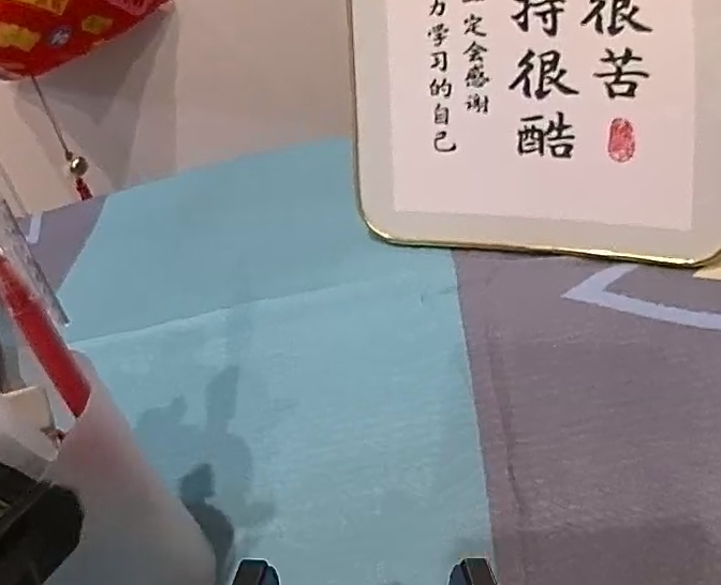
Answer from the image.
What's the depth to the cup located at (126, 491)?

6.5 in

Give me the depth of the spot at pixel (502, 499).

8.5 in

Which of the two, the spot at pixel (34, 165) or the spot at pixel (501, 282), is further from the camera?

the spot at pixel (34, 165)

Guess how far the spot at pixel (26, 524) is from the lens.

4.6 in

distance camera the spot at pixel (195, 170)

19.1 in

